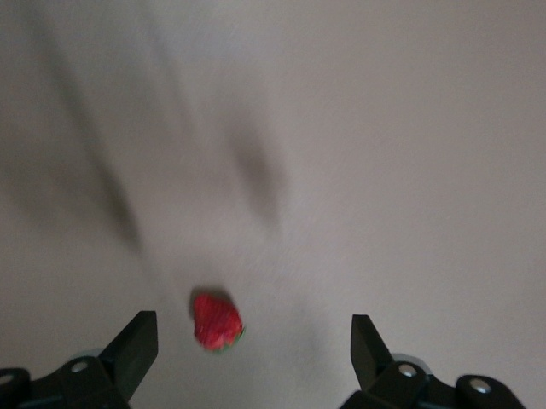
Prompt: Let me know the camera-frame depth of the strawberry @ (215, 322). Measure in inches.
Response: 8.3 in

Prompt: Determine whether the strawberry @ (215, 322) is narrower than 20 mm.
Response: no

